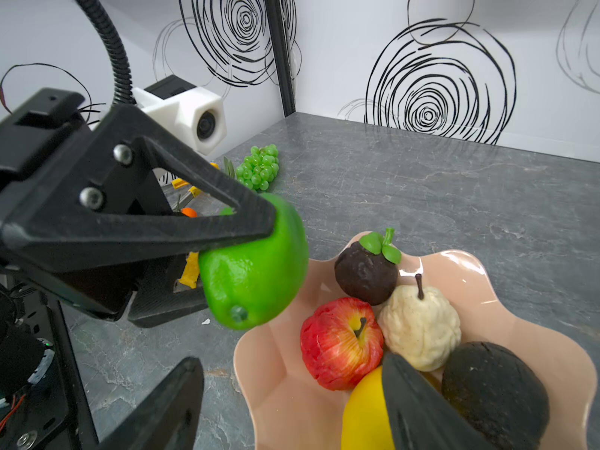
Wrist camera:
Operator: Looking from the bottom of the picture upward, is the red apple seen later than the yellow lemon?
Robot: yes
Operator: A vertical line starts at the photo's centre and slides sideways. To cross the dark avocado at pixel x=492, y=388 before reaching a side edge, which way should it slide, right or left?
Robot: right
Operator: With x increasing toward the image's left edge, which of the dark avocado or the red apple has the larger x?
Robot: the red apple
